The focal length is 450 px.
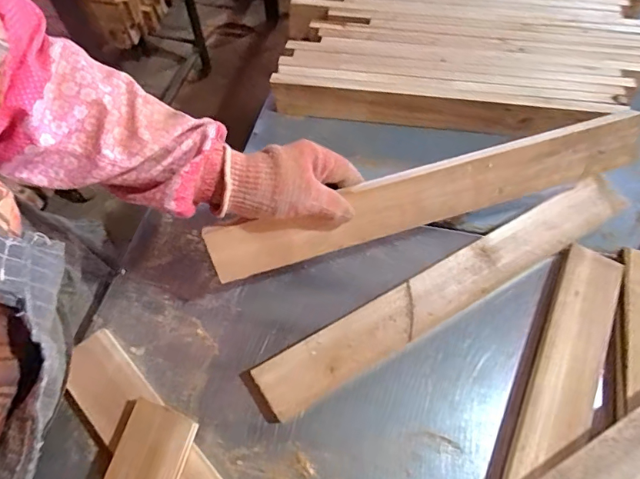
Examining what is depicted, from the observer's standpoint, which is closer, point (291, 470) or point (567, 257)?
point (291, 470)

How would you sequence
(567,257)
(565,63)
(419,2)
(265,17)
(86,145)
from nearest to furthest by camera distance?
(86,145) < (567,257) < (565,63) < (419,2) < (265,17)

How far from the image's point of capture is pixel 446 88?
2.055 ft

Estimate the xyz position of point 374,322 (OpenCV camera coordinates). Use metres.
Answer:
(0.059, 0.090, 0.484)

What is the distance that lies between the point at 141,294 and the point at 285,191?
24.3 centimetres

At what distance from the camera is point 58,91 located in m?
0.321

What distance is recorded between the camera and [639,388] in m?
0.442

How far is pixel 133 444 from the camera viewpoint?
40.5cm

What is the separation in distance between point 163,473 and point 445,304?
0.321m

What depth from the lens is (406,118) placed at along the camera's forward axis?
0.658 meters

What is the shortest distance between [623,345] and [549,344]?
7.5 centimetres

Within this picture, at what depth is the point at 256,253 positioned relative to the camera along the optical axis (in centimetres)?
45.3

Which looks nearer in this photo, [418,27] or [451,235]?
[451,235]

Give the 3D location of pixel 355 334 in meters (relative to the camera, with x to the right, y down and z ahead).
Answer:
(0.037, 0.102, 0.479)

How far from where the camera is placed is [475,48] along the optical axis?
0.674 metres

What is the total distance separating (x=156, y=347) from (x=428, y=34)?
1.938 ft

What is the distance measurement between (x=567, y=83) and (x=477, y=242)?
30.2 centimetres

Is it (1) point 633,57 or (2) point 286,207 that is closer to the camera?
(2) point 286,207

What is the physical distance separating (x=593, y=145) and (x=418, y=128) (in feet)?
0.809

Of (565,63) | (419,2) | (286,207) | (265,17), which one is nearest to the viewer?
(286,207)

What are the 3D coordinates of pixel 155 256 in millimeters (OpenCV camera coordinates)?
(-197, 20, 544)

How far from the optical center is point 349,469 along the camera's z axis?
0.431 m

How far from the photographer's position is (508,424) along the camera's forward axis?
0.446 m
